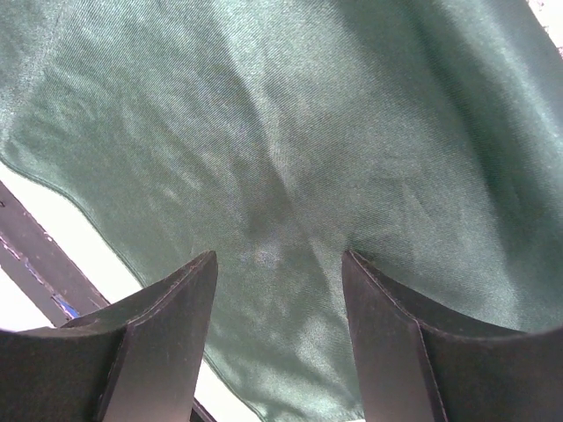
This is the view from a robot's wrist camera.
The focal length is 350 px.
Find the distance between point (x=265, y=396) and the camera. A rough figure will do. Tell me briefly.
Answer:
Point (x=265, y=396) sits 9 inches from the camera.
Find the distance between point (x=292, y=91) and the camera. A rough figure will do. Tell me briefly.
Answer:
Point (x=292, y=91) sits 5 inches from the camera.
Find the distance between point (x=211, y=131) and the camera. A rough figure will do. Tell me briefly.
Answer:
Point (x=211, y=131) sits 6 inches from the camera.
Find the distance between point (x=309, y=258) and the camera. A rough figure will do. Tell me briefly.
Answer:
Point (x=309, y=258) sits 6 inches from the camera.
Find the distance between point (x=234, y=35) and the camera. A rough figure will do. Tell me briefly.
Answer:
Point (x=234, y=35) sits 5 inches from the camera.
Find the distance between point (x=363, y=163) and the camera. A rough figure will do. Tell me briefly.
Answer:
Point (x=363, y=163) sits 5 inches from the camera.
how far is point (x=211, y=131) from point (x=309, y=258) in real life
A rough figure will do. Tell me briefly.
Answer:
The direct distance between point (x=309, y=258) and point (x=211, y=131) works out to 3 inches.
